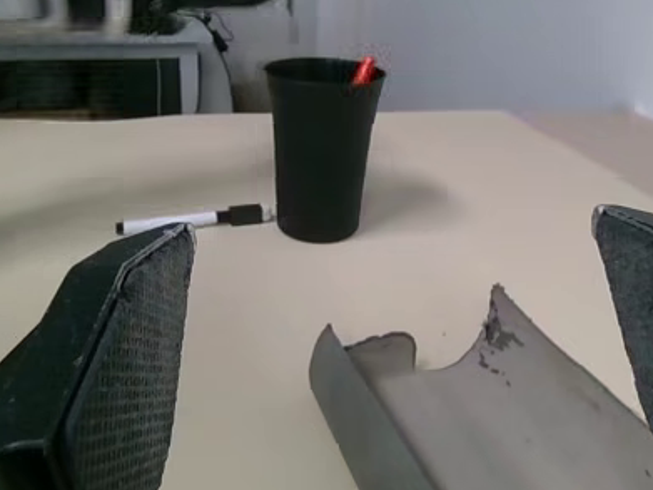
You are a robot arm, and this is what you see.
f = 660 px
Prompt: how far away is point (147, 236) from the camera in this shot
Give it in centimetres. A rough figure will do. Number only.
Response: 9

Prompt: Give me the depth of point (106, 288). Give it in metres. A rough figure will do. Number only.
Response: 0.07

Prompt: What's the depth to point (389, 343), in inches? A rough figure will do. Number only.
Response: 12

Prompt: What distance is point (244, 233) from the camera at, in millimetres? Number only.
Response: 459

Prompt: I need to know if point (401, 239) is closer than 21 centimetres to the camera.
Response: no

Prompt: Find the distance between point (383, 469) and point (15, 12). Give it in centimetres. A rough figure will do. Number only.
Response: 33

